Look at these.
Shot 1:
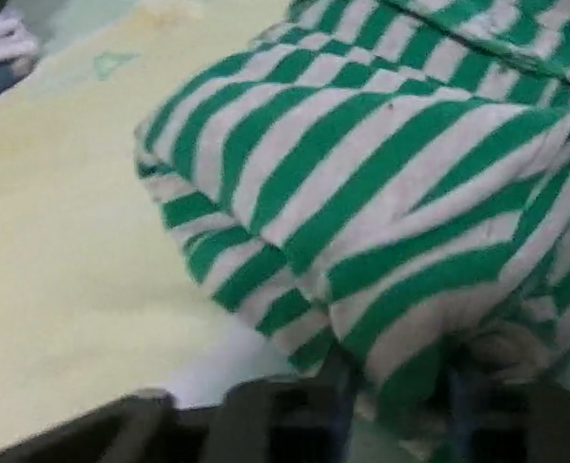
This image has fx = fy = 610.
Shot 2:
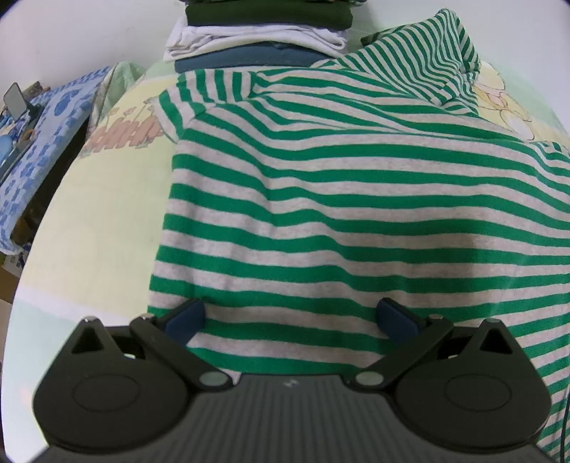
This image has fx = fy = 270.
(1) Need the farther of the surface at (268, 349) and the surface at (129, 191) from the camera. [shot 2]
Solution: The surface at (129, 191).
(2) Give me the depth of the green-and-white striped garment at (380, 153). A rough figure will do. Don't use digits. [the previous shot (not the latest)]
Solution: One hundred sixty millimetres.
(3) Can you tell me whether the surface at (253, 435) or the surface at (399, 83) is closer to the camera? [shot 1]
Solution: The surface at (253, 435).
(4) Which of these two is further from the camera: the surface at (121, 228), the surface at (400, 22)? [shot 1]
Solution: The surface at (121, 228).
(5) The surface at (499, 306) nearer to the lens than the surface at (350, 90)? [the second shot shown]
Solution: Yes.
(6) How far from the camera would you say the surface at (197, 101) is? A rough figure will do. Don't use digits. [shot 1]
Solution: Two hundred three millimetres.
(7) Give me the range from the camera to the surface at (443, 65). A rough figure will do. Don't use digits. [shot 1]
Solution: One hundred eighty-four millimetres.
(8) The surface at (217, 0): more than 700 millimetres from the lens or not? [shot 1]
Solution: No.
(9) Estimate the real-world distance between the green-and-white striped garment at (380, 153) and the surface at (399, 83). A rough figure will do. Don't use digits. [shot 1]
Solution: Thirty-two millimetres.
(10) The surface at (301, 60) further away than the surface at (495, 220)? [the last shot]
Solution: Yes.
